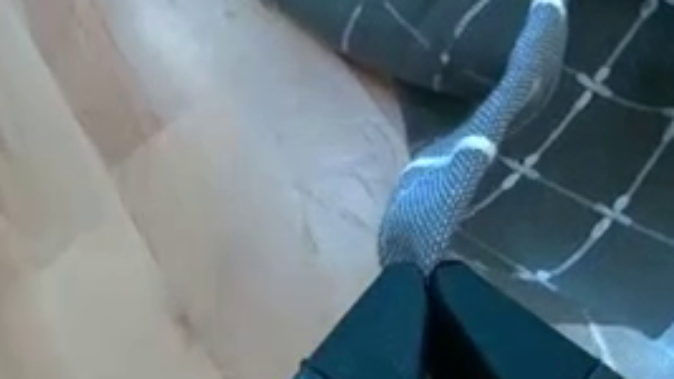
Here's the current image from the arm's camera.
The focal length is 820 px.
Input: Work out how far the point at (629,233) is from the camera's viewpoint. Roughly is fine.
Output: Approximately 22 centimetres.
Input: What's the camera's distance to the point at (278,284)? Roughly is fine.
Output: Approximately 26 centimetres.
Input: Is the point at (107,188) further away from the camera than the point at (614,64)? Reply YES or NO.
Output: YES.
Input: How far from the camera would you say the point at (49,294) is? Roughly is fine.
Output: Approximately 28 centimetres.
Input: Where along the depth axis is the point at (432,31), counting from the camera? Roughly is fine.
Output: Approximately 25 centimetres.
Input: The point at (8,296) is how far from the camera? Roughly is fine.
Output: Approximately 29 centimetres.
